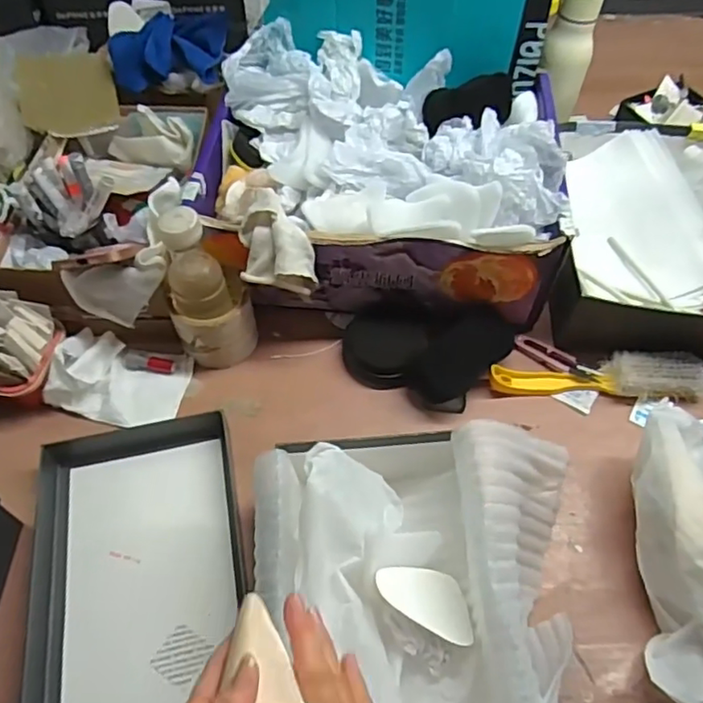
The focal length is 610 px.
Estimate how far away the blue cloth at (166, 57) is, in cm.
80.6
